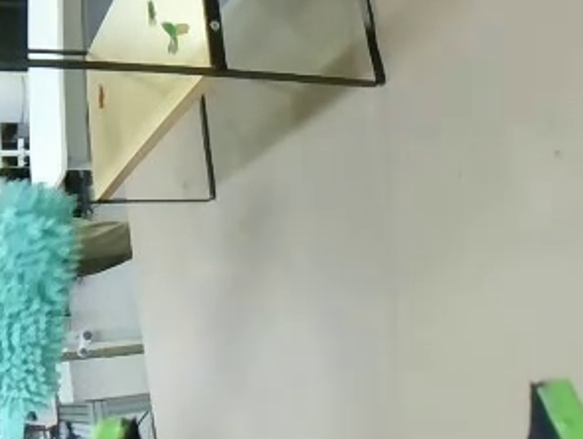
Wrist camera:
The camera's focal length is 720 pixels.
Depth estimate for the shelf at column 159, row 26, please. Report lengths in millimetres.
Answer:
The shelf at column 159, row 26 sits 624 mm from the camera.
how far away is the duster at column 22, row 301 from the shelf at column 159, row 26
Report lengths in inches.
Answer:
Between the shelf at column 159, row 26 and the duster at column 22, row 301, the distance is 13.1 in.
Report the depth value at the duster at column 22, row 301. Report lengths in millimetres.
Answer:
From where the picture was taken, the duster at column 22, row 301 is about 732 mm away.
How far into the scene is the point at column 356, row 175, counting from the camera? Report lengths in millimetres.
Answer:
In camera coordinates, the point at column 356, row 175 has a depth of 649 mm.
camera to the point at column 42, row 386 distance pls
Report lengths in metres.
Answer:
Seen from the camera, the point at column 42, row 386 lies at a depth of 0.767 m.
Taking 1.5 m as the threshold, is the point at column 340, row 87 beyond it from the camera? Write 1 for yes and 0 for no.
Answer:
0
